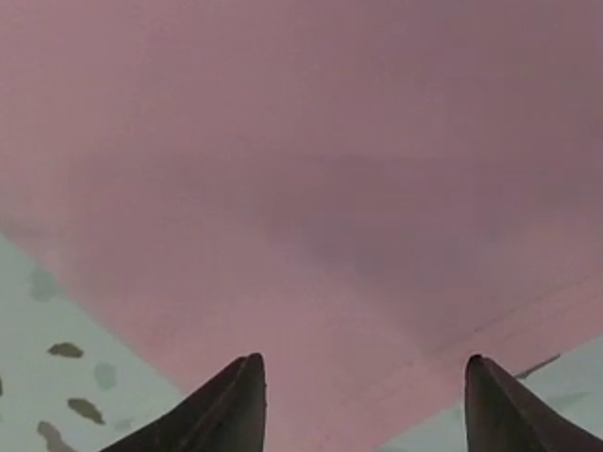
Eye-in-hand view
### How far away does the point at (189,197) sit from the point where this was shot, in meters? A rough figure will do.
About 0.18 meters.

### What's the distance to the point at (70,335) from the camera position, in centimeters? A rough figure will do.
It's roughly 21 centimeters from the lens.

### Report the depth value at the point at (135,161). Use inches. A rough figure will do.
7 inches, roughly.

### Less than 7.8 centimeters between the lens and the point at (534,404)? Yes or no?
no

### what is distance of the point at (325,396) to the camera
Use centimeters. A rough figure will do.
The camera is 21 centimeters from the point at (325,396).

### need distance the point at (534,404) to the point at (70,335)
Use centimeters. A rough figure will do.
Looks like 15 centimeters.

